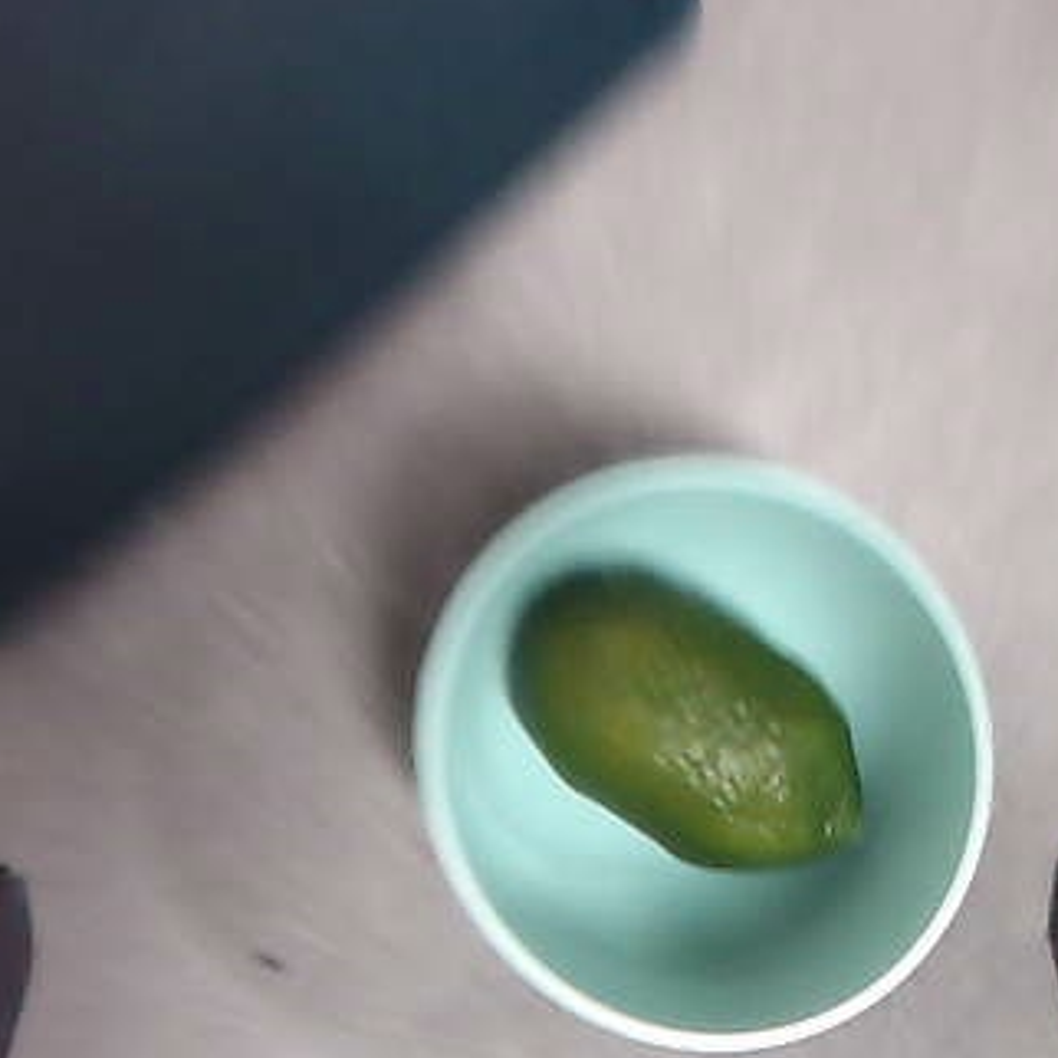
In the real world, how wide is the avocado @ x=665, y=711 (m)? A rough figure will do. 0.05 m
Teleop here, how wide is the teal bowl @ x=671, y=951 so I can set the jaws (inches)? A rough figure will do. 5 in
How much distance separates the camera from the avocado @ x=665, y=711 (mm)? 326 mm
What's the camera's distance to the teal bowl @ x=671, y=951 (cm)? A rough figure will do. 34 cm
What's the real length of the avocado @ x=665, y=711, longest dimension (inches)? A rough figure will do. 4 in
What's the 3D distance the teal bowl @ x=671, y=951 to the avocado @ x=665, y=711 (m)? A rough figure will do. 0.06 m
